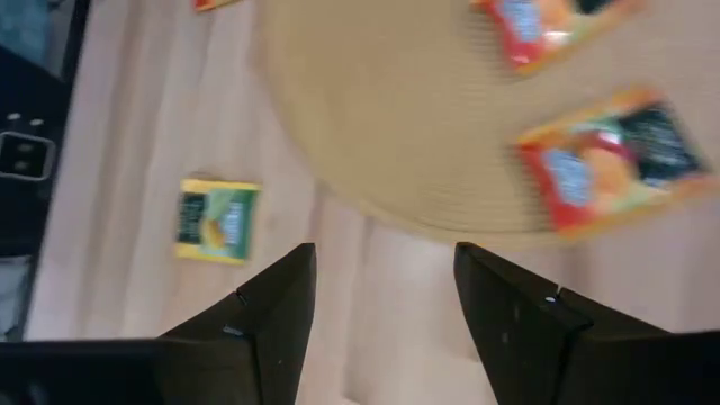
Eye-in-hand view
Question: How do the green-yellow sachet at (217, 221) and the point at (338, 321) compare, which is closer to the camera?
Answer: The point at (338, 321).

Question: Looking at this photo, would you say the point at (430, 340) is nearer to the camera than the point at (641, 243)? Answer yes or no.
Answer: No.

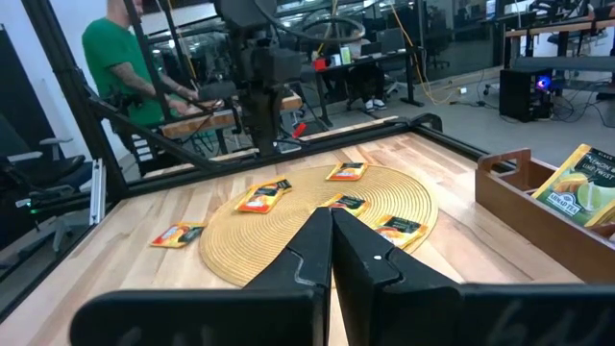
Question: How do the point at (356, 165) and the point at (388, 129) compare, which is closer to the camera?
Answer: The point at (356, 165).

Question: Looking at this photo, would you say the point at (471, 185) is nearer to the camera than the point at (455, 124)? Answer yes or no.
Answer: Yes.

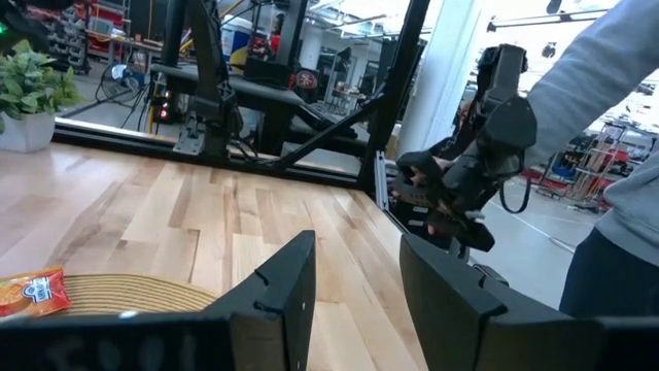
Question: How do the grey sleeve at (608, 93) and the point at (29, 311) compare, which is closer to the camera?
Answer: The point at (29, 311).

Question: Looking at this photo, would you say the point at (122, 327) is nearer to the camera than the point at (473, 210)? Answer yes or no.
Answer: Yes.

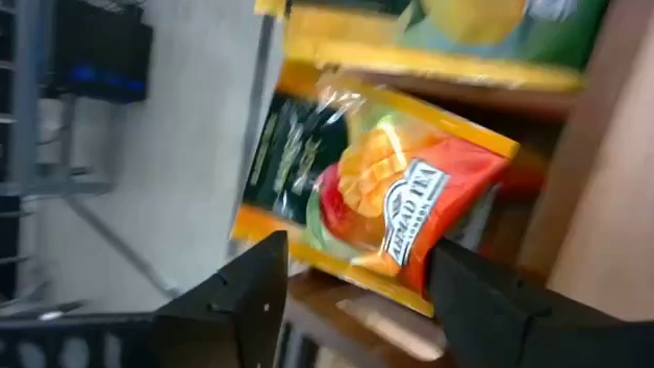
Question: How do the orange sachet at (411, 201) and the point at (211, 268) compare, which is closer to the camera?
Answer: The orange sachet at (411, 201).

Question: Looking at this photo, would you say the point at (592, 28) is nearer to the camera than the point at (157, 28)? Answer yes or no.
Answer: Yes.

